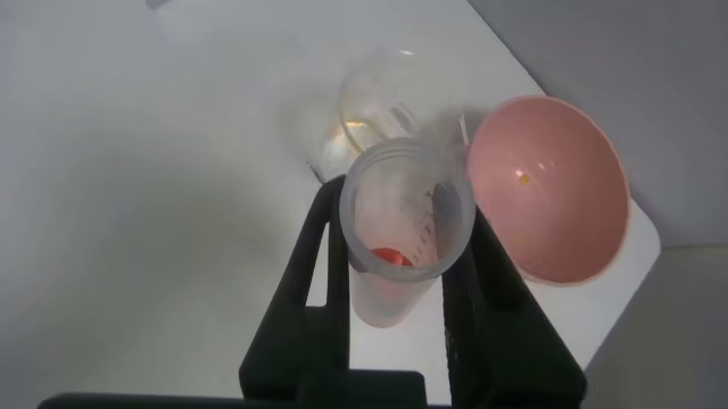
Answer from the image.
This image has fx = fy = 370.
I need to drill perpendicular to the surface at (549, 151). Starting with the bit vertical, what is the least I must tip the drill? 66 deg
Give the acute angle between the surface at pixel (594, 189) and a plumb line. 20 deg
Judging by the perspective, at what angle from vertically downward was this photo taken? 20 deg
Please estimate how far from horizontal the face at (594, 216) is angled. 71 deg
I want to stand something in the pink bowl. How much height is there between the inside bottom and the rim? 6.5 centimeters
